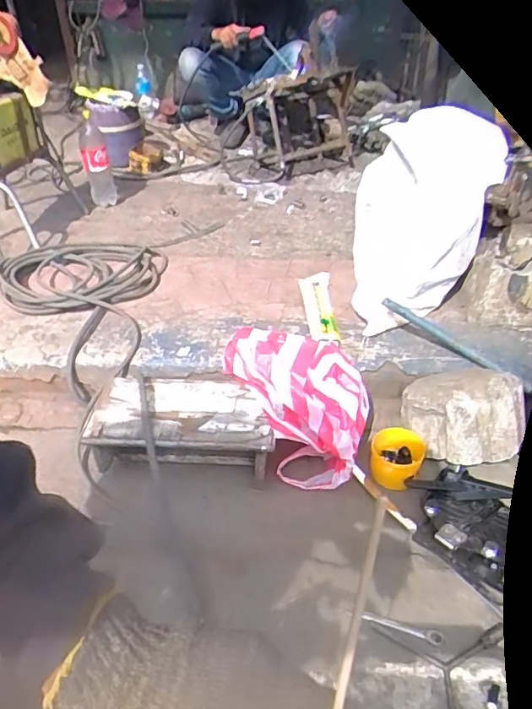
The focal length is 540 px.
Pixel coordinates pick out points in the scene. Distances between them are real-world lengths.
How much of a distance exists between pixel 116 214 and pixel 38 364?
852mm

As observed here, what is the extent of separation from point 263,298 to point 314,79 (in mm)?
1109

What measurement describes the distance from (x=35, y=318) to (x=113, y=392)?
0.401 metres

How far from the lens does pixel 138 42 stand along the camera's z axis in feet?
8.257

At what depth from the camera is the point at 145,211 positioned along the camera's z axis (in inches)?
78.35

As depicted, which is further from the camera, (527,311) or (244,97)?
(244,97)

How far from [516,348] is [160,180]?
59.64 inches

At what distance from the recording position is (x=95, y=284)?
1.614 m

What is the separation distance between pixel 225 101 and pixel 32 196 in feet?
3.142

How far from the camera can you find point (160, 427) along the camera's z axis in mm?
1161

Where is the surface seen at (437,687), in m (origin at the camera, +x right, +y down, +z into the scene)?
(0.268, 0.520, 0.841)

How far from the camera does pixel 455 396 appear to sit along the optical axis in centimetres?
119.4

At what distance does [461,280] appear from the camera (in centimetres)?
148.3

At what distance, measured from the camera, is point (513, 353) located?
139.9 cm

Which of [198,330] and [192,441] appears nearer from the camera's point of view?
[192,441]

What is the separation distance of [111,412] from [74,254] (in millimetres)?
745

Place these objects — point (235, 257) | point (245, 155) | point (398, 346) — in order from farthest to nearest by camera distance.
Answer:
1. point (245, 155)
2. point (235, 257)
3. point (398, 346)

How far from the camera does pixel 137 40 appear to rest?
99.02 inches

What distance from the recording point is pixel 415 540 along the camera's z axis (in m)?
1.048

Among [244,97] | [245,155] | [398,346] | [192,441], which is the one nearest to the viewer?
[192,441]

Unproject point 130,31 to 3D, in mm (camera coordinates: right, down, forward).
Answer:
(-623, -1484, 2475)

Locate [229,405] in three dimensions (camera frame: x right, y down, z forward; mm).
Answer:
(-82, 114, 1204)

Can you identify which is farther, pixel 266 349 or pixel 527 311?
pixel 527 311
